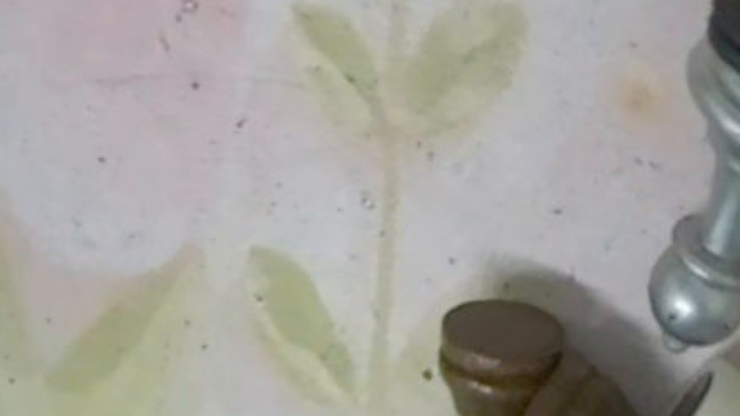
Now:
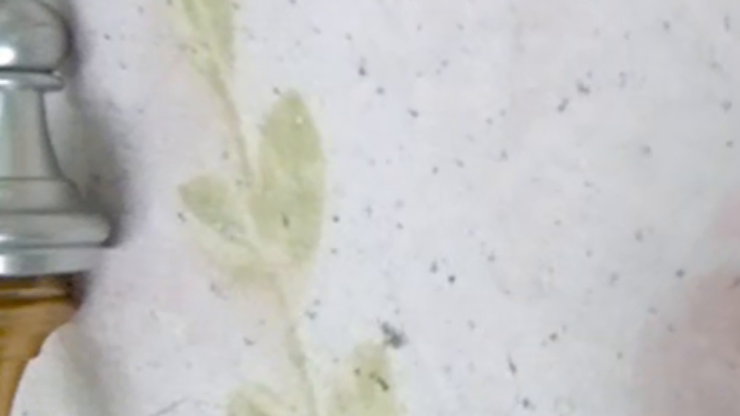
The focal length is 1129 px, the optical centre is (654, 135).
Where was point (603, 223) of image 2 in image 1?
out of view
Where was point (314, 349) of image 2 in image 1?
out of view
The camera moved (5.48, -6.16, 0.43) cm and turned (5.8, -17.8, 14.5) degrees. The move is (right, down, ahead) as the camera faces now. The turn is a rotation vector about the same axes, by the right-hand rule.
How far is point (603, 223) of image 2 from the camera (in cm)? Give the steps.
Match in image 1: out of view, so can't triangulate
Depth ≈ 12.3 cm
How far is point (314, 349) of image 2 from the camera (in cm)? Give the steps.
Match in image 1: out of view, so can't triangulate
Depth ≈ 15.7 cm
